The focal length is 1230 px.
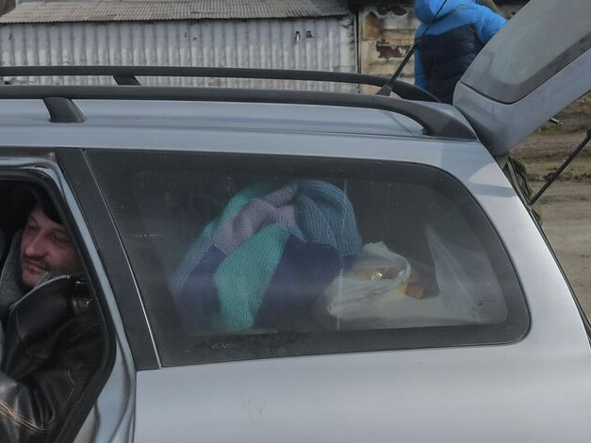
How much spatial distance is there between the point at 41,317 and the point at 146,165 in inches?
18.8

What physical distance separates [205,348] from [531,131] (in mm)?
888

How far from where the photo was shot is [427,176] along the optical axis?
2.63 m

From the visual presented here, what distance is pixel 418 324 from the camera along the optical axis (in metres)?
2.54

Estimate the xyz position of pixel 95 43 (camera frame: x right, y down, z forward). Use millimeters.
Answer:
(-3836, -3391, 24021)

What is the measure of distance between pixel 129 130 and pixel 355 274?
0.59 meters

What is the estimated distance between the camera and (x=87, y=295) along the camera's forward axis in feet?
9.54

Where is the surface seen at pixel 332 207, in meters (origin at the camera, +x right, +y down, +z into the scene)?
(0.08, -0.03, 2.63)

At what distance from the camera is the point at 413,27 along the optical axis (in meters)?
22.3

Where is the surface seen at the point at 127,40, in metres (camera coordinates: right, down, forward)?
(-3.21, -3.45, 23.94)

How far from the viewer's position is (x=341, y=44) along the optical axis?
22.8 m

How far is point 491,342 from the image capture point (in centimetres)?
251

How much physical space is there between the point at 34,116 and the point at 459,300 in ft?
3.55

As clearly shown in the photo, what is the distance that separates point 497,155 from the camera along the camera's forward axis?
2.77 metres

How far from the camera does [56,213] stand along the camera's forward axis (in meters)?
2.86

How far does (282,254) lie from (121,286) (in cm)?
34

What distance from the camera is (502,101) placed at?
280 centimetres

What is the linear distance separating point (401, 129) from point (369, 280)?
16.3 inches
